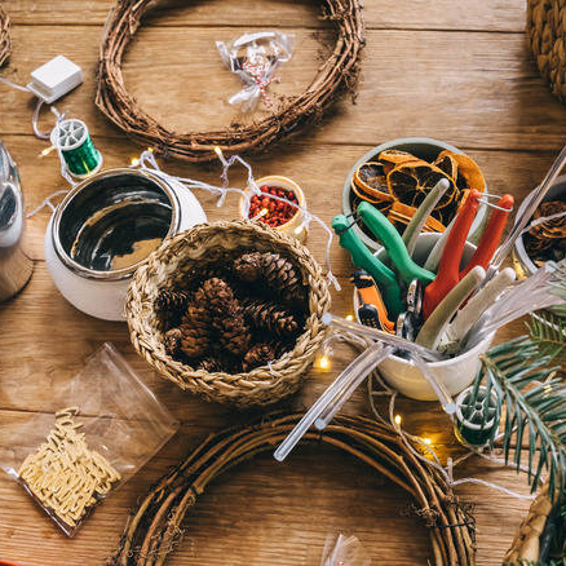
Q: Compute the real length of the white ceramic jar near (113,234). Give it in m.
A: Looks like 0.133 meters.
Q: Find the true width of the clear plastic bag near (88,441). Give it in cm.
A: Approximately 9.2 centimeters.
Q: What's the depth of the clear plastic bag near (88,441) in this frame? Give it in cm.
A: 81.0 centimeters from the camera.
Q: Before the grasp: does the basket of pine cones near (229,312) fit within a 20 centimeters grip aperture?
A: yes
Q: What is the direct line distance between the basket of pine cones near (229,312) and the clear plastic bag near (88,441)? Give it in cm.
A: I get 18.3 centimeters.
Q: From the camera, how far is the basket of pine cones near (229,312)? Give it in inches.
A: It's about 29.3 inches away.
